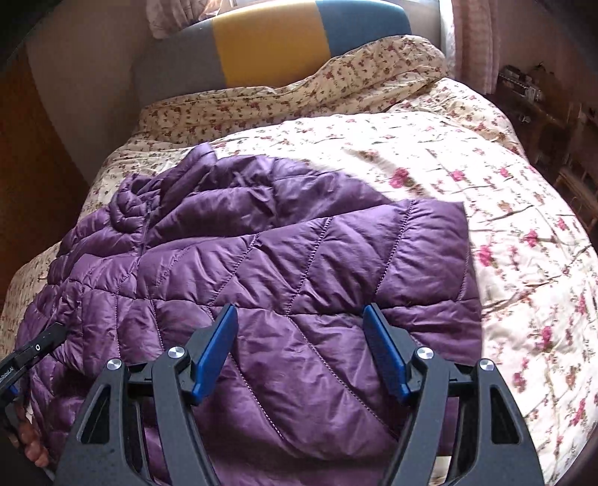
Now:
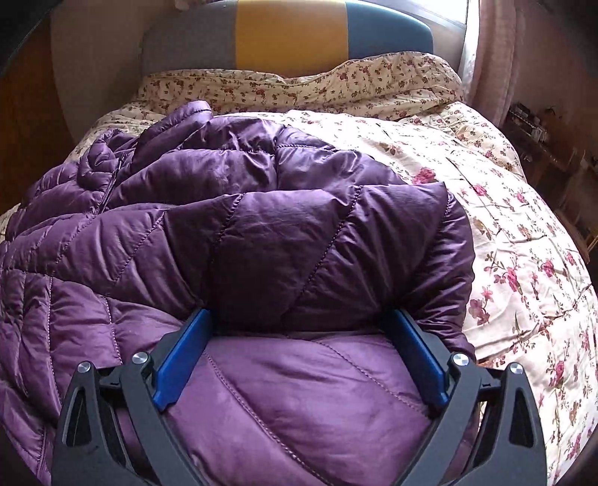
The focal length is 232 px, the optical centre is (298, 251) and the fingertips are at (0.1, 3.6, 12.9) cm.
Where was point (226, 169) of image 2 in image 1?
[237, 203]
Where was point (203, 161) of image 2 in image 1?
[218, 200]
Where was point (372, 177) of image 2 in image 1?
[348, 193]
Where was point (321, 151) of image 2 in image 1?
[306, 178]
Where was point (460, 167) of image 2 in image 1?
[439, 156]
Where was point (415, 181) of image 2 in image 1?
[391, 182]
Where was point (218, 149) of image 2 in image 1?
[228, 188]
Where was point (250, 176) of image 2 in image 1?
[256, 207]
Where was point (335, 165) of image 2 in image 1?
[318, 188]
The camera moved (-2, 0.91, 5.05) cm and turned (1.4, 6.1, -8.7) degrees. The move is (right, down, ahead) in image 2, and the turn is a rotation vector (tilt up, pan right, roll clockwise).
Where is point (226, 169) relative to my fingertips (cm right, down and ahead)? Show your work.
Same point in image 1: (237, 203)
Lens distortion: too large to triangulate
Estimated depth ≈ 13.6 cm
Right of the camera ≈ -4.6 cm
Down from the camera ≈ -5.2 cm
From the fingertips = (right, down, depth) - fingertips = (-4.6, -5.2, 13.6) - (0.1, 3.6, 12.9) = (-4.7, -8.8, 0.7) cm
Would the fingertips close on that exact spot? no
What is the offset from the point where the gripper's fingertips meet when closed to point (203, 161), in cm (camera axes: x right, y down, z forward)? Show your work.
Same point in image 1: (218, 200)
Lens distortion: too large to triangulate
Estimated depth ≈ 13.9 cm
Right of the camera ≈ -6.4 cm
Down from the camera ≈ -6.1 cm
From the fingertips = (right, down, depth) - fingertips = (-6.4, -6.1, 13.9) - (0.1, 3.6, 12.9) = (-6.5, -9.7, 1.0) cm
Would the fingertips close on that exact spot? no
